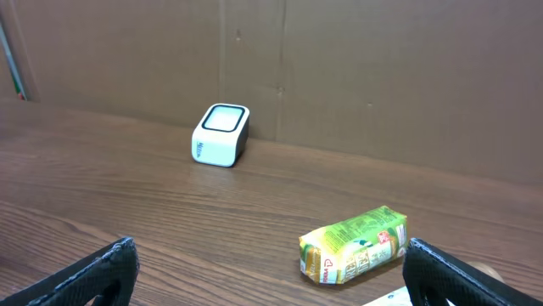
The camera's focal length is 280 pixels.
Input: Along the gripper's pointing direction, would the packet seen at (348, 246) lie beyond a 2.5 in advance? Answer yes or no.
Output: yes
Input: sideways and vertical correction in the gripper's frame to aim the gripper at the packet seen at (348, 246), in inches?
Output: 3.3 in to the right / 5.7 in down
